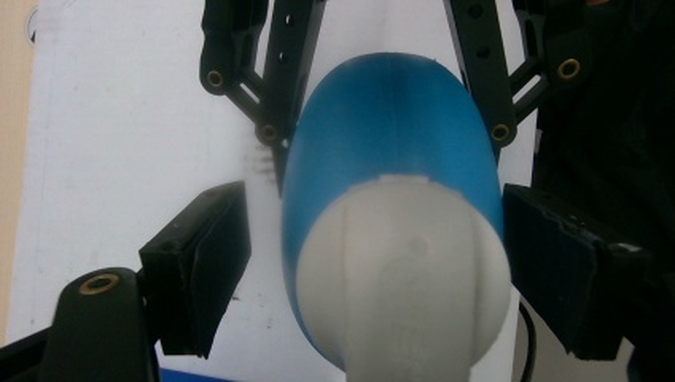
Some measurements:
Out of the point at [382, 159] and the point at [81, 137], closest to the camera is the point at [382, 159].
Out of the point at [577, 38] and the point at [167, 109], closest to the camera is the point at [577, 38].
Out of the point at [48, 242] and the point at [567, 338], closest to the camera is the point at [567, 338].
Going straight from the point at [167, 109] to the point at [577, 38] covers 14 inches.
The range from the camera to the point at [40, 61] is 14 inches.
